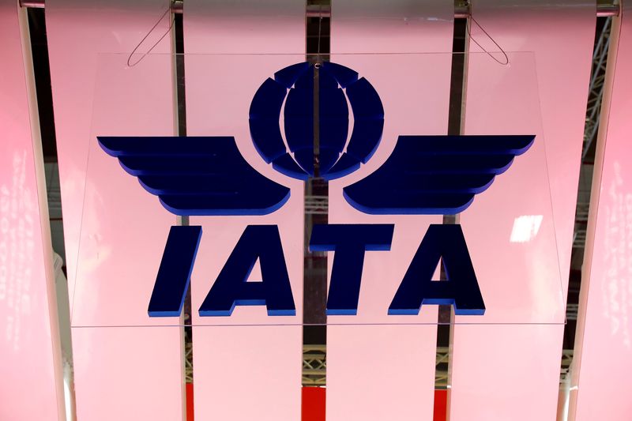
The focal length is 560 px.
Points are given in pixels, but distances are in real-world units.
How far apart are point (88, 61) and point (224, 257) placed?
1531 millimetres

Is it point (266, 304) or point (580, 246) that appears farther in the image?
point (580, 246)

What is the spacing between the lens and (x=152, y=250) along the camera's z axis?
2379 mm

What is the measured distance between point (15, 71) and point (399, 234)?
2344 mm

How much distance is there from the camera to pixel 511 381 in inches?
139

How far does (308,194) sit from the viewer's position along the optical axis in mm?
2715

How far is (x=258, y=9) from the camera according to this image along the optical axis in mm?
3078

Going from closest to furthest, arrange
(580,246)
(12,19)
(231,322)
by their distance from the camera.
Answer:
(231,322) → (12,19) → (580,246)

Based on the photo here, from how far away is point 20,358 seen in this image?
11.4 ft

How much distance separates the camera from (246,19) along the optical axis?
3086 millimetres

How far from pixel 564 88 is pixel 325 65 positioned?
152 centimetres

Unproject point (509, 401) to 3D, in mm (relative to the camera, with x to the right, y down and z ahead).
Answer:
(1239, 1226, 3561)

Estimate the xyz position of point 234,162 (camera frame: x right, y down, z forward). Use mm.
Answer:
(-362, -213, 2457)

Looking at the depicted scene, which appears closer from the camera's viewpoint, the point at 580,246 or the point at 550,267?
the point at 550,267

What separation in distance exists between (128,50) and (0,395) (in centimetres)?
231

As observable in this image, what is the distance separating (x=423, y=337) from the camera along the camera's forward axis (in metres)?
3.44

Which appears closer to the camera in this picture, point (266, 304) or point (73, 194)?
point (266, 304)

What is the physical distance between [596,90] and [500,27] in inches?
109

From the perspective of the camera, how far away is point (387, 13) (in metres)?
3.09

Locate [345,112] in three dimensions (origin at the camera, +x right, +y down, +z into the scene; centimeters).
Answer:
(13, -44, 247)

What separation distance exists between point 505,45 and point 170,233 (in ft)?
6.78

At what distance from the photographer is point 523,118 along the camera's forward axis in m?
2.50

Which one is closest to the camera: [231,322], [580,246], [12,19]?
[231,322]
